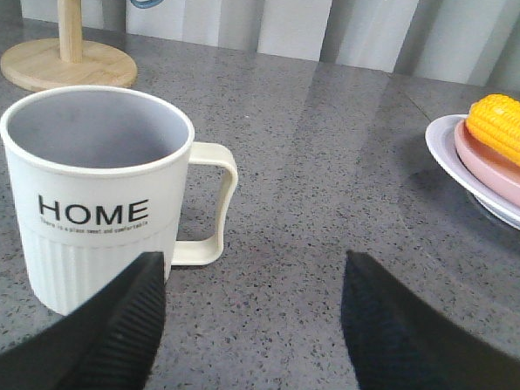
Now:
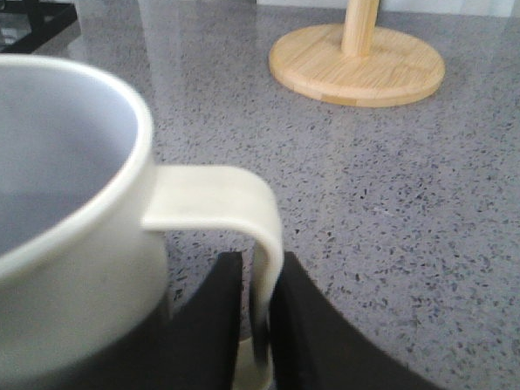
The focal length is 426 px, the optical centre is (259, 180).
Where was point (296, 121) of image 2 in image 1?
[2, 102]
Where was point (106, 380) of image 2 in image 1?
on the gripper
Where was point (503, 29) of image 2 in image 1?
[205, 54]
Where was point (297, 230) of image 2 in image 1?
out of view
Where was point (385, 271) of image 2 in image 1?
hidden
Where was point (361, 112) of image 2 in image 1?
hidden
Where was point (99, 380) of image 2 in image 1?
on the gripper
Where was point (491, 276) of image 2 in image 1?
hidden
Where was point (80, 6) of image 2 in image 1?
out of view
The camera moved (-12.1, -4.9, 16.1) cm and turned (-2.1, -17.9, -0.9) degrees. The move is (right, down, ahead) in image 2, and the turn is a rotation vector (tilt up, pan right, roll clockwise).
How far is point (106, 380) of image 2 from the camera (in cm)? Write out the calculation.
Match in image 1: it moves with the camera, so can't triangulate
Depth by eye ≈ 6.0 cm
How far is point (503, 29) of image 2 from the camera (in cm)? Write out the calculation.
Match in image 1: (205, 54)
Lens distortion: small
Corrected for the turn = (205, 54) rotated by (2.1, 17.9, 0.9) degrees = (342, 36)
Disparity in x = 342 - 503 = -161 px
Pixels from centre = 342 - 259 = 83 px
Depth = (focal length × move right - pixels from centre × move ahead) / disparity = (426 × (-12.1) - 83 × 16.1) / (-161) = (-5154.6 - 1336.3) / (-161) = -6490.9 / (-161) = 40.3 cm
